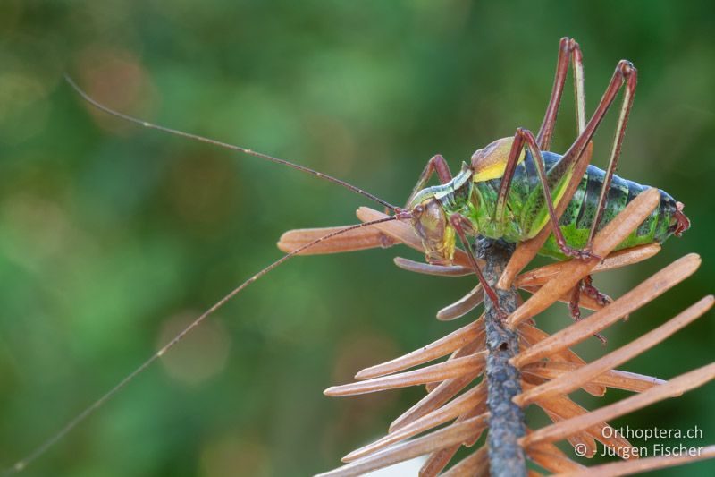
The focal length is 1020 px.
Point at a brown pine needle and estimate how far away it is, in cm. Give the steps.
Pixel: (612, 310)
Edges: (514, 364), (700, 259)
Size in pixels = sqrt((700 - 514)^2 + (364 - 259)^2) = 214 px
True size: about 1.9 cm
Distance = focal length * true size / size in pixels = 1020 * 1.9 / 214 = 9.1 cm
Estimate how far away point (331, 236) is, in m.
0.109
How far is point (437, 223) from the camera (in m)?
0.116
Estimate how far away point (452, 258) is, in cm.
11.4
